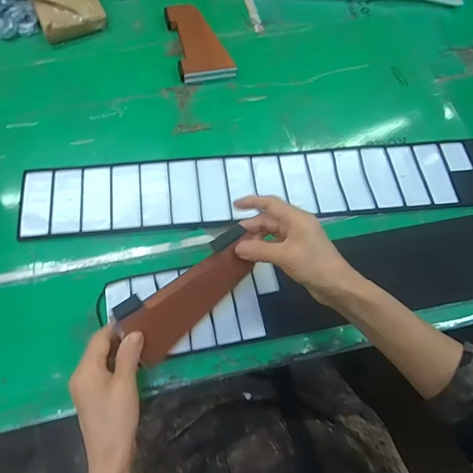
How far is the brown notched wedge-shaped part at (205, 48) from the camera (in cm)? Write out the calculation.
Endpoints: (186, 4), (206, 81)
Physical span ≈ 12.3 cm
Span in pixels = √((206 − 186)² + (81 − 4)²) = 80 px
Focal length ≈ 360 px
Distance = focal length × physical span / span in pixels = 360 × 12.3 / 80 = 55.4 cm
